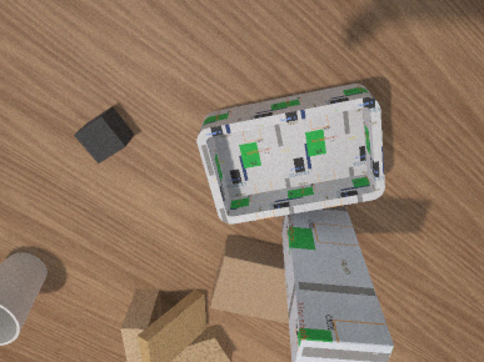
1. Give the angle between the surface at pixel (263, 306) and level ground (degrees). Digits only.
0
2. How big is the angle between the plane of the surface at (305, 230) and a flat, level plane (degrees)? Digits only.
90
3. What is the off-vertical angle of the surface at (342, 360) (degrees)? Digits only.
90
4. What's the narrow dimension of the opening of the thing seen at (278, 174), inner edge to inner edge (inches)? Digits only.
3.5
